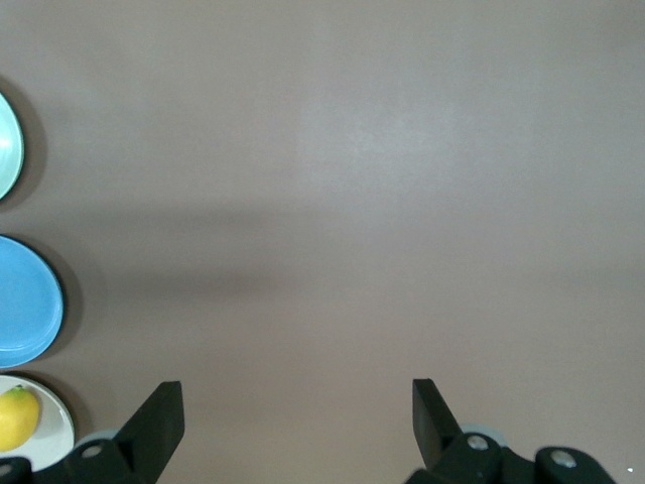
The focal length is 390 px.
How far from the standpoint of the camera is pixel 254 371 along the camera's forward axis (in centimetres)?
59.8

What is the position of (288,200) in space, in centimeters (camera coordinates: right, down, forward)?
(-5.2, -6.2, 55.8)

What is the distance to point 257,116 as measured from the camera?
0.538m

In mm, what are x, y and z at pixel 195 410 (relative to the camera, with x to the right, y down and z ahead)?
(-203, 261, 605)

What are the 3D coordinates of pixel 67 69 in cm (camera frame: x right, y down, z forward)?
(-34.8, -23.5, 52.1)

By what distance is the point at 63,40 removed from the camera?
1.691 ft

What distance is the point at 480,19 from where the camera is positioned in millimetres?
525

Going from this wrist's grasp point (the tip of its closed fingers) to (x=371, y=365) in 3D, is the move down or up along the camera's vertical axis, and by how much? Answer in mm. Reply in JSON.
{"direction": "down", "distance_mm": 129}

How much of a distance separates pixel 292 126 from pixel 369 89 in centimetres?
11.7

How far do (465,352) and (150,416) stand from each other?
566mm

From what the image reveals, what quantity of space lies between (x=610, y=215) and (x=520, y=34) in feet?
0.963

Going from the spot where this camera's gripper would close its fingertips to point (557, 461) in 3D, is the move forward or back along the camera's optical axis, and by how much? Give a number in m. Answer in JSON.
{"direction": "back", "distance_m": 0.069}

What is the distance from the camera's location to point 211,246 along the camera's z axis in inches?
22.27

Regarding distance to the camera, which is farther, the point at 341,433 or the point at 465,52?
the point at 341,433

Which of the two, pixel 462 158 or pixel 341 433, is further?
pixel 341 433

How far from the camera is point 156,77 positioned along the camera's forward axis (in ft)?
1.725

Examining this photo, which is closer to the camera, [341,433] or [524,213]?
[524,213]

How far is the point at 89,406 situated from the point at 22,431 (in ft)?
0.266

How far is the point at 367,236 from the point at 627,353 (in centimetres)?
45.8

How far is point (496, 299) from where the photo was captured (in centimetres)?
59.2

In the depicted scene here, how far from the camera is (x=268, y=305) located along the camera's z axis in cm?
58.2

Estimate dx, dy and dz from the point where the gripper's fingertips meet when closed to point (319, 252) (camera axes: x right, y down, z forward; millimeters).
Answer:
(3, -47, 408)

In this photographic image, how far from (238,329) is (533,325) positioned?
0.454 meters

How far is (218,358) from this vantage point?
0.593 meters

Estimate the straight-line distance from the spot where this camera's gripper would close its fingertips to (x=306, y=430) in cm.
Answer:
51.2
